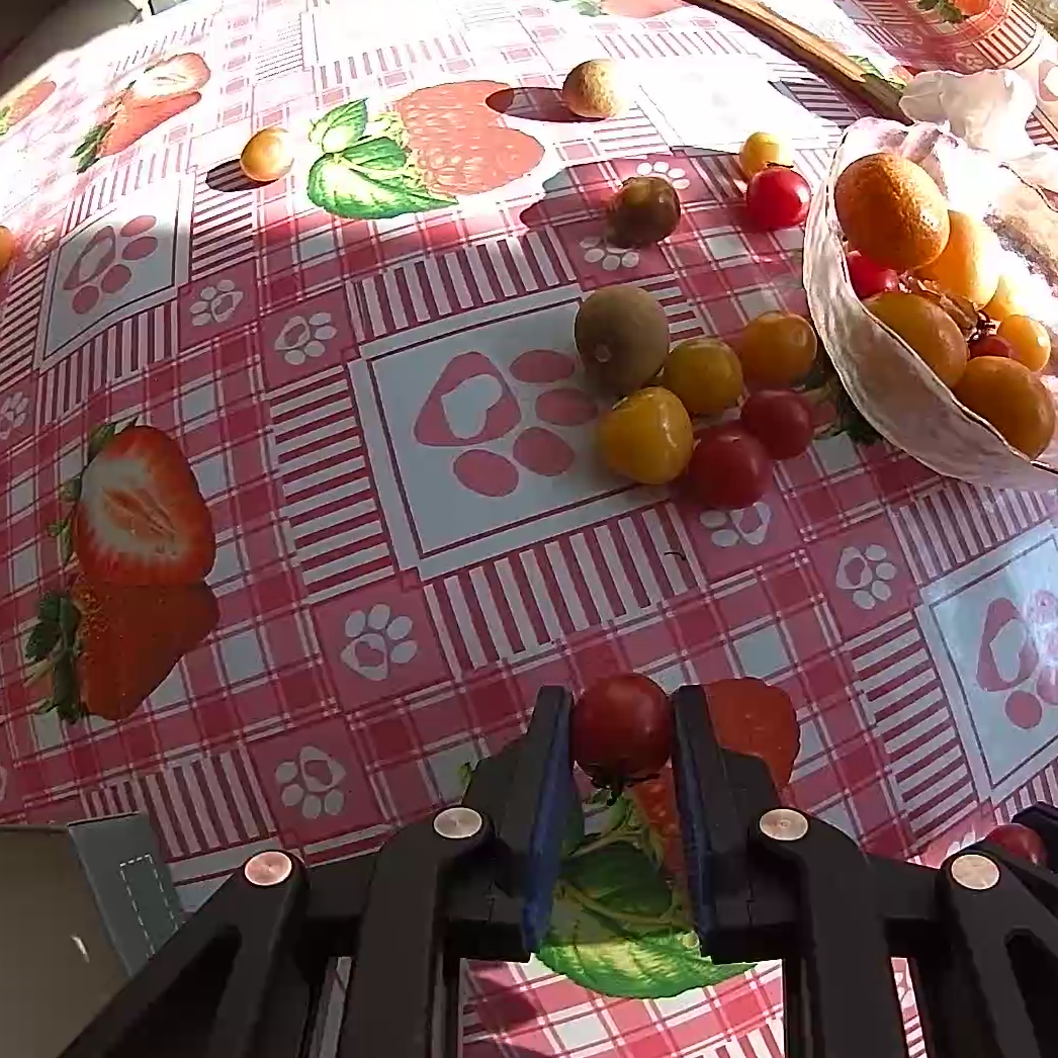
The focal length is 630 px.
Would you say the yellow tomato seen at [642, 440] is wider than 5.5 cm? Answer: nope
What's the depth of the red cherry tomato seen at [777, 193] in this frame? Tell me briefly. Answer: Maybe 18.4 cm.
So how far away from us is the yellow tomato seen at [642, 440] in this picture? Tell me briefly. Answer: Depth: 15.0 cm.
